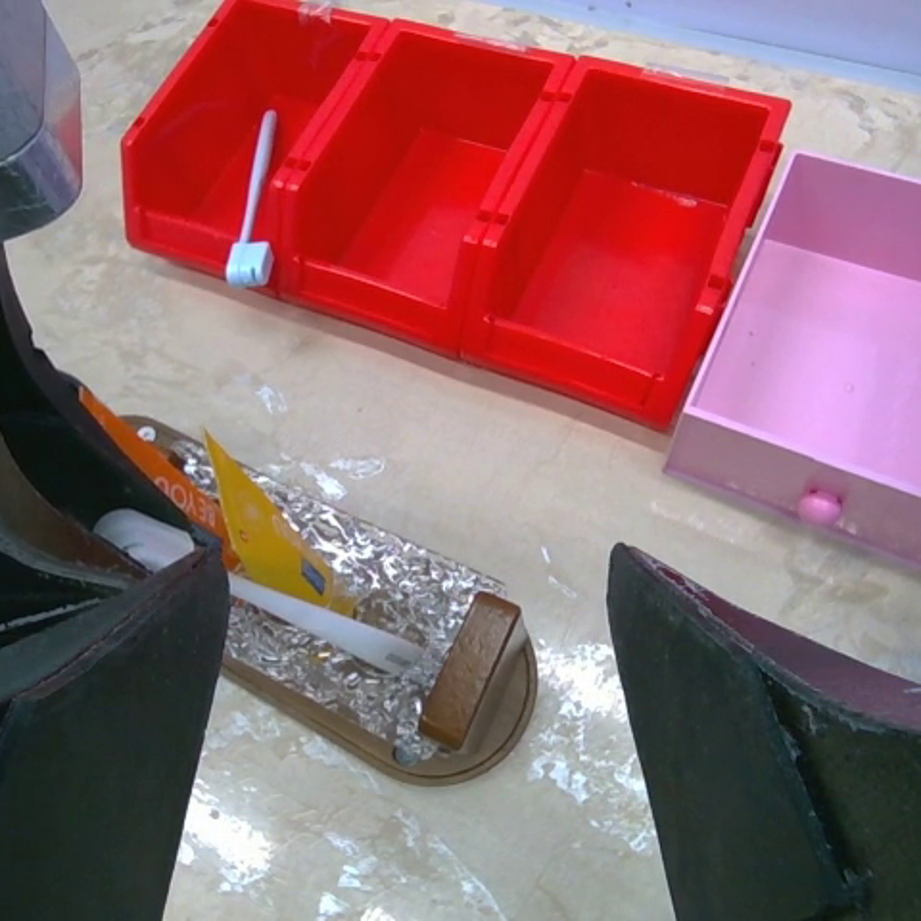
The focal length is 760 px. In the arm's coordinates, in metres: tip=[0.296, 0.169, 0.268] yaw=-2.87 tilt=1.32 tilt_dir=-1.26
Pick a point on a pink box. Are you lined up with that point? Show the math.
Pink box: at (852, 407)
Where the gripper would land if lowered vertically: (483, 687)
Gap right in the picture ≈ 0.198 m
Gap up in the picture ≈ 0.156 m
Picture right, in the arm's axes = (cos(yaw), sin(yaw)) = (cos(-2.87), sin(-2.87)) = (-0.963, -0.268)
Picture up, in the arm's axes = (-sin(yaw), cos(yaw)) = (0.268, -0.963)
Move = gap right × picture right + gap up × picture up = 0.198 × (-0.963, -0.268) + 0.156 × (0.268, -0.963) = (-0.149, -0.203) m
Target = tip + move = (0.296, 0.169) + (-0.149, -0.203) = (0.147, -0.034) m
Distance to move = √((-0.149)² + (-0.203)²) = 0.252 m
Lined up (within 0.02 m)? 0.252 ≥ 0.02, so no
